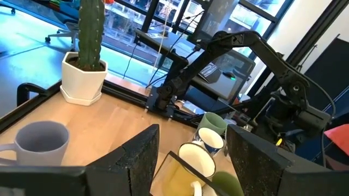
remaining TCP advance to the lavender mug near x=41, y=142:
23 centimeters
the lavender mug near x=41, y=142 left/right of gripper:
left
